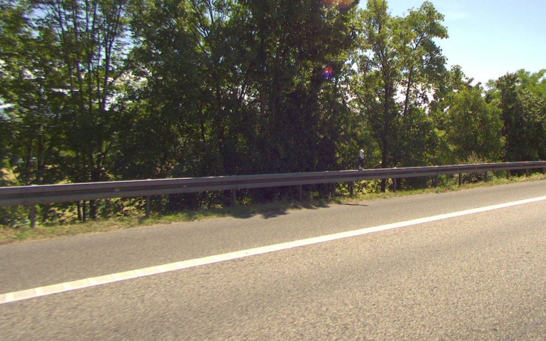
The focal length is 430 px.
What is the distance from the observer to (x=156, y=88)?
13.2 m

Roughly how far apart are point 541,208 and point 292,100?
329 inches

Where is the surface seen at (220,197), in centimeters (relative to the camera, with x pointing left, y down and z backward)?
(152, 77, -1292)

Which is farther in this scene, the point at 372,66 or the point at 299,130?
the point at 372,66

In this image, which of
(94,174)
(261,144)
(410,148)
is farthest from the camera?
(410,148)

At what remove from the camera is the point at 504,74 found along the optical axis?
29.2 meters

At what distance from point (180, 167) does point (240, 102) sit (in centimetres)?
428

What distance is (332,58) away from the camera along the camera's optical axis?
16.4 meters

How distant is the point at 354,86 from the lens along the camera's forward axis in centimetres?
1761

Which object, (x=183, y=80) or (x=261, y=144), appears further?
(x=261, y=144)

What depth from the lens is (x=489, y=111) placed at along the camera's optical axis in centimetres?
2345

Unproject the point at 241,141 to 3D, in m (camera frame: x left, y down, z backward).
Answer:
(1.07, -1.00, -15.13)

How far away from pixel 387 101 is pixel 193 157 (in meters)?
9.18

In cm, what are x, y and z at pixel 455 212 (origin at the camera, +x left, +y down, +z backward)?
(-403, 90, -910)

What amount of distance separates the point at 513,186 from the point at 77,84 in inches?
648

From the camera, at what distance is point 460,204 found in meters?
10.2

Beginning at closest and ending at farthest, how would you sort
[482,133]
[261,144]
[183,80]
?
[183,80]
[261,144]
[482,133]

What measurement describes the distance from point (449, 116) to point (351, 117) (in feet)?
29.5

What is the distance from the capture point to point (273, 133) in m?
14.3

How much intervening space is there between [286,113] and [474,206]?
6.69m

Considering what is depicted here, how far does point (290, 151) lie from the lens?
14.4m

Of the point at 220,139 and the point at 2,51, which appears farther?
the point at 2,51

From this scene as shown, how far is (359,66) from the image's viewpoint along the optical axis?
19834mm
